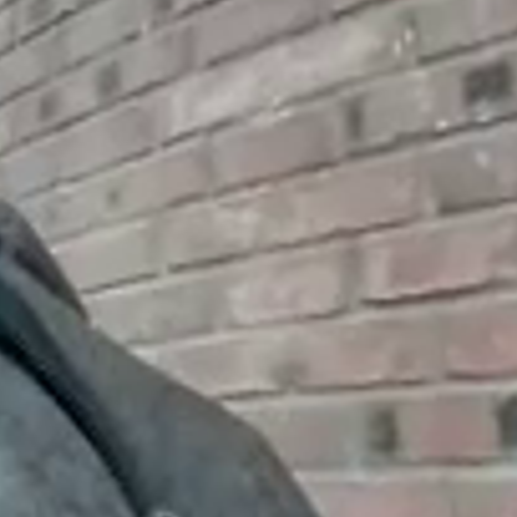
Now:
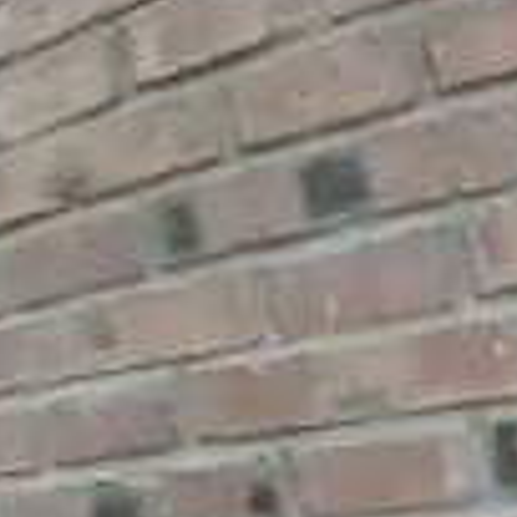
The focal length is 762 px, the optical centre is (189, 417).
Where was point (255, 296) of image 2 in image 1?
[441, 504]
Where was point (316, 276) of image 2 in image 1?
[497, 498]
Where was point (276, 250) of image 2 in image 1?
[465, 469]
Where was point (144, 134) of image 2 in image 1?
[364, 345]
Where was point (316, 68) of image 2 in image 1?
out of view
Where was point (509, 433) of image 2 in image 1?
out of view
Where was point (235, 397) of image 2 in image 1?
out of view
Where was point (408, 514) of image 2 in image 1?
out of view
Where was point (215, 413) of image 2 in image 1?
out of view
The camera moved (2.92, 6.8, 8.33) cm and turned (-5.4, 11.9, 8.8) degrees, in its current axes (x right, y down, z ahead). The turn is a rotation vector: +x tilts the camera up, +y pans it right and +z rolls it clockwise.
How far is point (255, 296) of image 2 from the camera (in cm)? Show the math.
Same point in image 1: (441, 504)
Lens distortion: too large to triangulate
Depth ≈ 47.2 cm
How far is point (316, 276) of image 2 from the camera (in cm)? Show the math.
Same point in image 1: (497, 498)
Lens distortion: too large to triangulate
Depth ≈ 45.2 cm
